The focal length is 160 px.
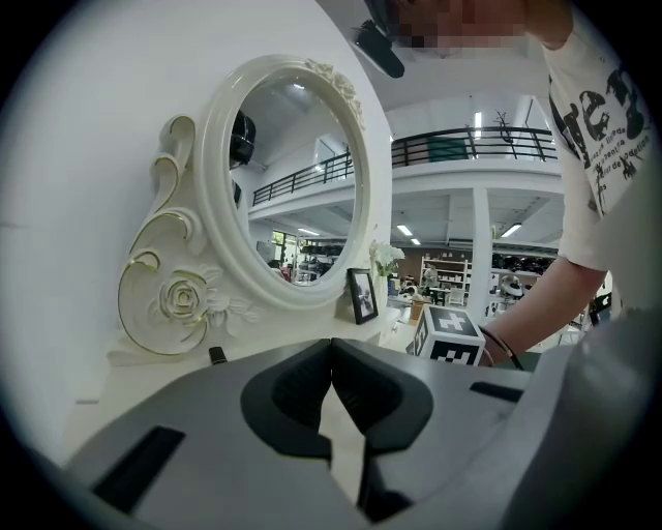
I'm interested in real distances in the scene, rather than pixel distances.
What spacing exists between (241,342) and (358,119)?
0.728m

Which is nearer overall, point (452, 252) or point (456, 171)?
point (456, 171)

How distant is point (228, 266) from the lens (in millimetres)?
200

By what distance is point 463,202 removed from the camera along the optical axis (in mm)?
2701

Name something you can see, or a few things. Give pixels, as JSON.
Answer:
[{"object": "oval mirror", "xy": [289, 176]}]

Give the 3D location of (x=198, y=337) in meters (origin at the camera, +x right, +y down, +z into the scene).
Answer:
(-0.185, 0.105, 0.166)

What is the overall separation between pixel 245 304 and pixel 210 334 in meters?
0.071

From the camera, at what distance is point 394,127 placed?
119.99 inches

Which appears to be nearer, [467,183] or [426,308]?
[426,308]

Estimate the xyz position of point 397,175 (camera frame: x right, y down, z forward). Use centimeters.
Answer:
(132.3, -174.2, 273.4)

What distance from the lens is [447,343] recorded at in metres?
0.121

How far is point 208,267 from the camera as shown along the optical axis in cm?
18.2

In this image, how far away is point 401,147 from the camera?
2.859 metres

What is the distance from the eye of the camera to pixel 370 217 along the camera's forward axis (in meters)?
0.570

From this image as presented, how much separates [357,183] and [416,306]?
0.907m

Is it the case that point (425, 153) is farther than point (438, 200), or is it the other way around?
point (438, 200)

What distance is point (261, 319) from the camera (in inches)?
10.06

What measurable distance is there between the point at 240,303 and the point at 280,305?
2.86 inches
